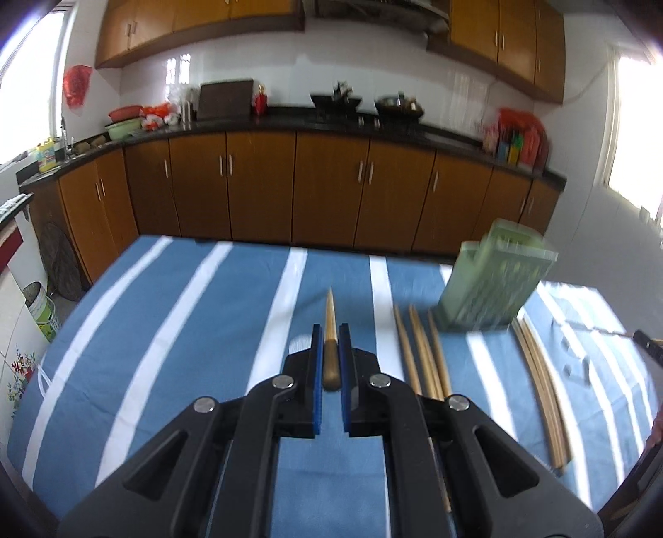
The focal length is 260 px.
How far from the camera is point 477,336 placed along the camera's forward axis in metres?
0.298

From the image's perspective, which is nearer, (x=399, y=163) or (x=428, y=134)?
(x=399, y=163)

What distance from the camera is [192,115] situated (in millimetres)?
1392

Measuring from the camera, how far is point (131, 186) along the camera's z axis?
47.19 inches

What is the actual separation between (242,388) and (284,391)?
182mm

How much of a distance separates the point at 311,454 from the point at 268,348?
0.404ft

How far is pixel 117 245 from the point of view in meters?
1.178

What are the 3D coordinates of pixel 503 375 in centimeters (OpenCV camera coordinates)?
(21.6, 13.1, 24.5)

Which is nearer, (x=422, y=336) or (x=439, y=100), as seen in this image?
(x=422, y=336)

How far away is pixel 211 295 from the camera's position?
1.013ft

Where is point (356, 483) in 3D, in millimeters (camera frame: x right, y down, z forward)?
(21, 174, 152)

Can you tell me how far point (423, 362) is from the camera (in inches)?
10.19

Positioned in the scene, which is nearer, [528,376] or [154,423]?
[154,423]

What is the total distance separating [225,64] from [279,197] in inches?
45.74

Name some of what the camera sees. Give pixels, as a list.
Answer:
- single tan bamboo chopstick (330, 327)

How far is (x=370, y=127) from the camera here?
3.963 feet

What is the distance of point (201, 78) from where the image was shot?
1278mm

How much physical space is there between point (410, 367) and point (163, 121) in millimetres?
2075
